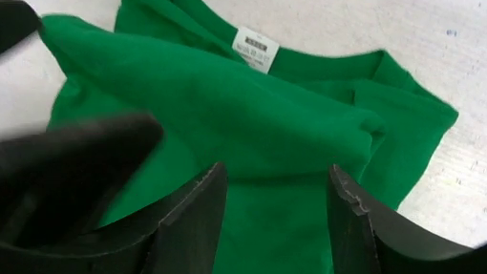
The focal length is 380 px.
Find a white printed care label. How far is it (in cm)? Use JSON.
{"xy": [257, 50], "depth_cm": 26.4}
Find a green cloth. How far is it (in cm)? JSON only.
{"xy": [354, 113], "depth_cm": 21.8}
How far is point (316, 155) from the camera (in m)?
0.206
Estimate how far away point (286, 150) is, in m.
0.211
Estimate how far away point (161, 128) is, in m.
0.111
